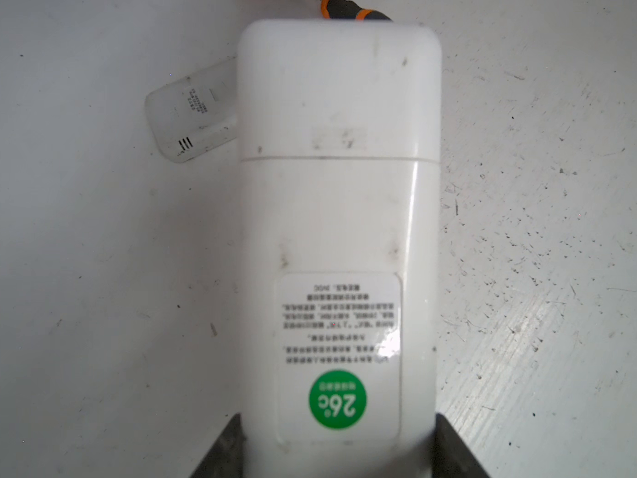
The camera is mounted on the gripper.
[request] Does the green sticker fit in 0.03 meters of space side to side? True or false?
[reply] True.
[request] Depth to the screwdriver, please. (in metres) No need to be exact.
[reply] 0.25
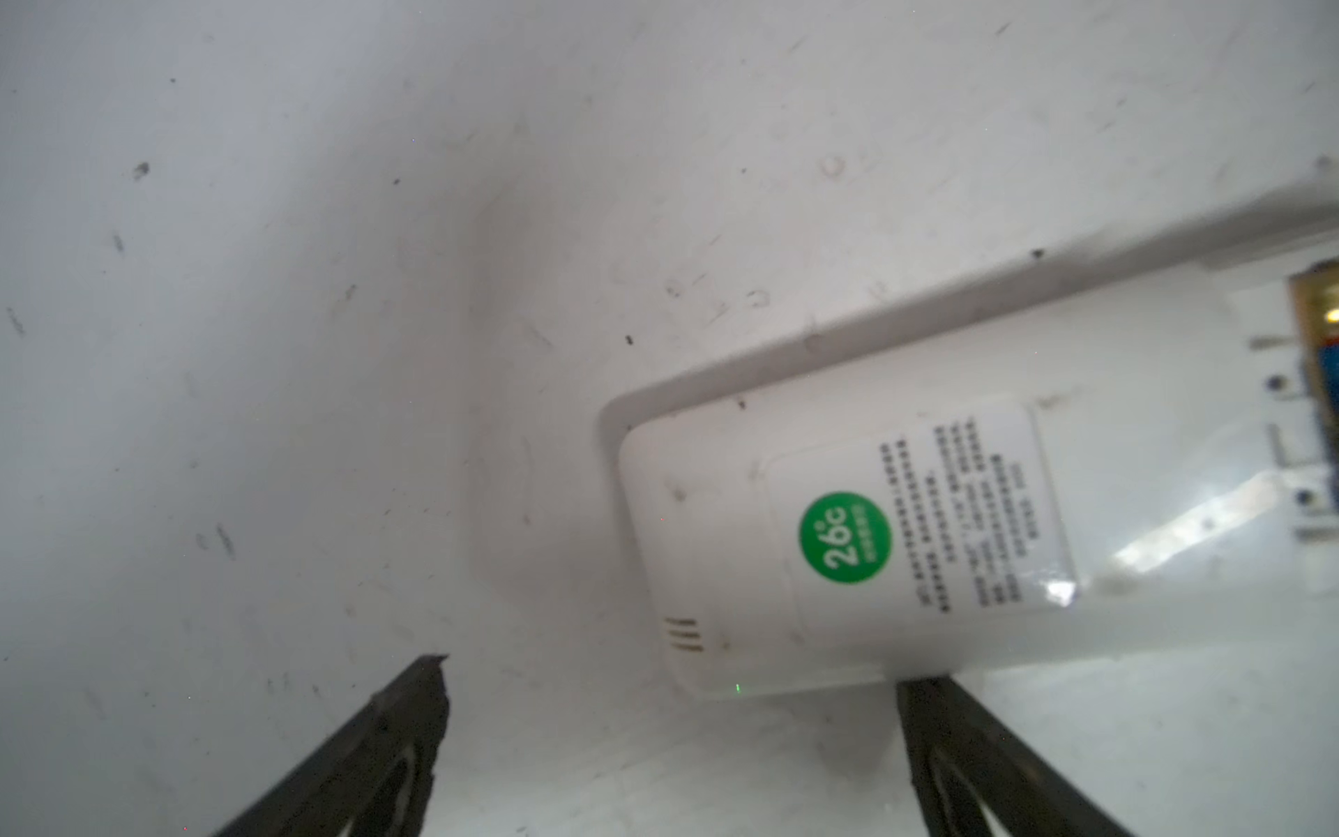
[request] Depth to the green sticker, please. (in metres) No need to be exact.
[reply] 0.08
